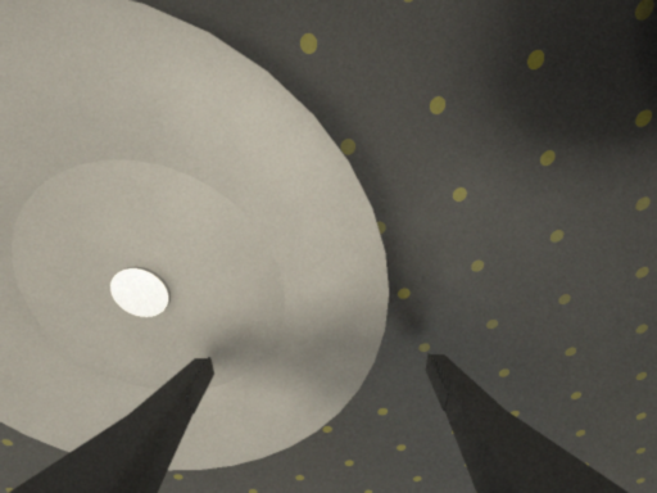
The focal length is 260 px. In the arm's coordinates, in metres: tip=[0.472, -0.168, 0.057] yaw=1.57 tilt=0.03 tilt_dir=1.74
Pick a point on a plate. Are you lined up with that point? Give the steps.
Plate: at (185, 206)
Where the gripper would land: (319, 347)
Gap right in the picture ≈ -0.048 m
Gap up in the picture ≈ 0.073 m
Picture right, in the arm's axes = (cos(yaw), sin(yaw)) = (cos(1.57), sin(1.57)) = (0.001, 1.000)
Picture up, in the arm's axes = (-sin(yaw), cos(yaw)) = (-1.000, 0.001)
Move = gap right × picture right + gap up × picture up = -0.048 × (0.001, 1.000) + 0.073 × (-1.000, 0.001) = (-0.073, -0.048) m
Target = tip + move = (0.472, -0.168) + (-0.073, -0.048) = (0.399, -0.216) m
Distance to move = √((-0.073)² + (-0.048)²) = 0.087 m
Lined up (within 0.02 m)? 0.087 ≥ 0.02, so no
